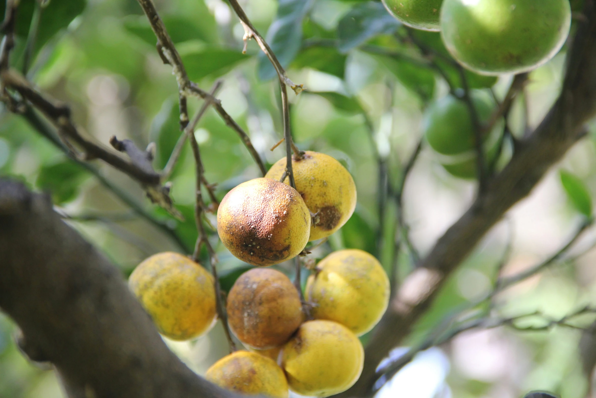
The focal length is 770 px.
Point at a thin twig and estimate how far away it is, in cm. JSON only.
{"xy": [202, 228], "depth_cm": 52.9}
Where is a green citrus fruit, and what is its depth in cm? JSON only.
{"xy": [457, 122], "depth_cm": 71.0}
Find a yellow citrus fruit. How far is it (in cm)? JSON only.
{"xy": [264, 222], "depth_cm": 43.9}
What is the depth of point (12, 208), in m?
0.370
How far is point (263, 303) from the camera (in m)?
0.525
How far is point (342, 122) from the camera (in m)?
0.984
